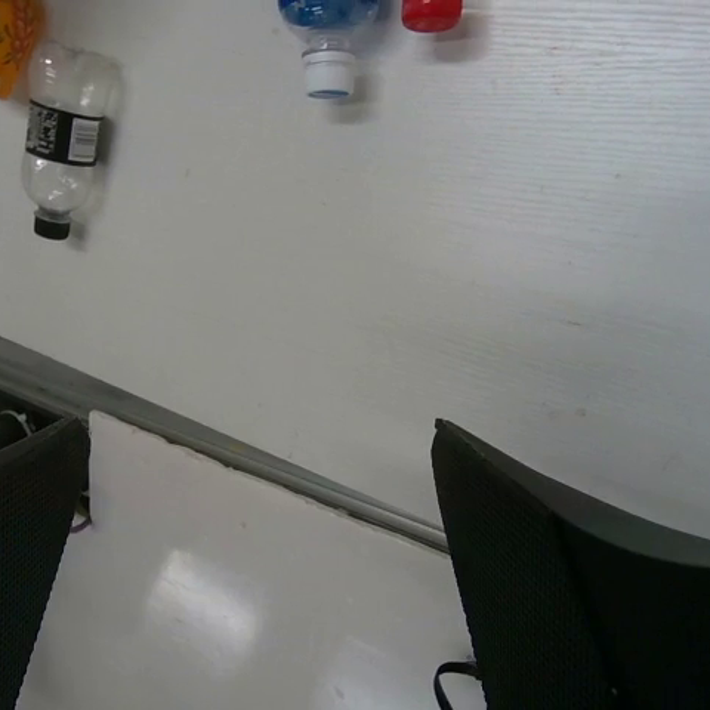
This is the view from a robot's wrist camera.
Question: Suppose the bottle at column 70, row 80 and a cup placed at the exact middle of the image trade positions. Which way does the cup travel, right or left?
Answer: Left.

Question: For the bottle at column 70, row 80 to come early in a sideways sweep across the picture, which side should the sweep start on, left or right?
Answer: Left.

